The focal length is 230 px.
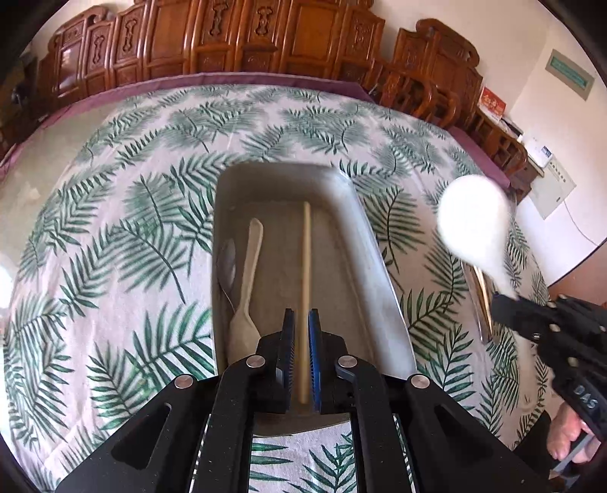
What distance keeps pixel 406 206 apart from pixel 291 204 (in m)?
0.165

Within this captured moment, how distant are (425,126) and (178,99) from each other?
66.0 cm

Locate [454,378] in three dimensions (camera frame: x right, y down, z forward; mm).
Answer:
(157, 124, 180)

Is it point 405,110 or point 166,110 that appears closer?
point 166,110

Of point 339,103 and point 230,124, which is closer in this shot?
point 230,124

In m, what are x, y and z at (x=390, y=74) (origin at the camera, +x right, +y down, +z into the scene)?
(0.383, -0.809, 0.739)

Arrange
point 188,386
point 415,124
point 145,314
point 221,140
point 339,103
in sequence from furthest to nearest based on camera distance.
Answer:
1. point 415,124
2. point 339,103
3. point 221,140
4. point 145,314
5. point 188,386

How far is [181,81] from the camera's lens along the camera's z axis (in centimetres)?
68.4

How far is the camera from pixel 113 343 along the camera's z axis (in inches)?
5.39

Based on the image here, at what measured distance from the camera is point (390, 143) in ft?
1.296

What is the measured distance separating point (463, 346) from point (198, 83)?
110.9cm

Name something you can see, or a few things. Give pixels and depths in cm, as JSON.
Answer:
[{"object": "shiny silver metal spoon", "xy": [227, 261], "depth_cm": 18.0}, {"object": "matte grey rectangular tray", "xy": [375, 273], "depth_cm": 17.5}, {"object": "pale cream plastic spoon", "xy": [247, 296], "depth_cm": 17.2}, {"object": "light tan wooden chopstick", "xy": [305, 273], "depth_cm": 20.8}]

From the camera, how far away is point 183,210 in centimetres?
21.8

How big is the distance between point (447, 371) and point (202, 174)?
35.2 cm

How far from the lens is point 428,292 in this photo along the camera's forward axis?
229 millimetres

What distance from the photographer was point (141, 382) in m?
0.129

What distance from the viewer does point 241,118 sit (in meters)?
0.338

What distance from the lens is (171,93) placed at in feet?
1.234
